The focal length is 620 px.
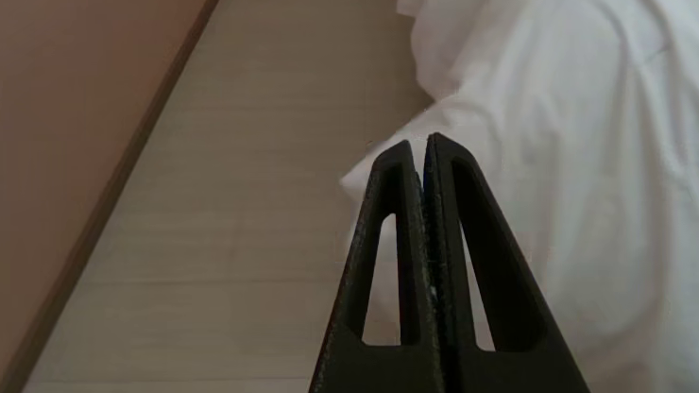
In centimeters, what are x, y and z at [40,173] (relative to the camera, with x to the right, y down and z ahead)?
(-49.7, -3.8, 100.9)

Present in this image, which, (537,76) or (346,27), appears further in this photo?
(346,27)

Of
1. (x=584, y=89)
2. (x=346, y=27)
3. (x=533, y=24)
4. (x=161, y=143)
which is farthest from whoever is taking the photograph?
(x=346, y=27)

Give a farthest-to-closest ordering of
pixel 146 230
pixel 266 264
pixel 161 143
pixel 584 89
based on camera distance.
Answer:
pixel 161 143
pixel 146 230
pixel 266 264
pixel 584 89

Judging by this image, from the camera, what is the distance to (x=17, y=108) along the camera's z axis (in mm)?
950

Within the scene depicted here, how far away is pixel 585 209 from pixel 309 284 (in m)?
0.615

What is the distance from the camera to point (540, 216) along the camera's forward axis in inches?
21.68

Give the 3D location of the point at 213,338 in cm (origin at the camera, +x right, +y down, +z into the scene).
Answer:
(-21.4, 22.4, 98.6)

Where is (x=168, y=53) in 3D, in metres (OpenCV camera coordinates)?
(-0.482, -0.384, 1.666)

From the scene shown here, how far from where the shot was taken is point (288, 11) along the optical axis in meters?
2.090

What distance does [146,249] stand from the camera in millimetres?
1164

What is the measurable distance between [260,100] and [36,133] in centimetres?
67.9

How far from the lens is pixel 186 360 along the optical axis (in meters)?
0.956

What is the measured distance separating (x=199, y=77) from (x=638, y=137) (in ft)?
4.606

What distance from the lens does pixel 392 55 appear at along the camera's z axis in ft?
5.851

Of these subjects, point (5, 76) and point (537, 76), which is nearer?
point (537, 76)

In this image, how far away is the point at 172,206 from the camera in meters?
1.261

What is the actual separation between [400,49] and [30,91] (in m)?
1.085

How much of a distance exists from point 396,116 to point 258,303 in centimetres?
64.9

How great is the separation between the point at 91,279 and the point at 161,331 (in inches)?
7.77

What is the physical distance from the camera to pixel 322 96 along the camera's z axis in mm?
1603

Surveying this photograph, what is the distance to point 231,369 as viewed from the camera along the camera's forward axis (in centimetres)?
93.8

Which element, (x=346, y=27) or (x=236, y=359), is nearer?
(x=236, y=359)
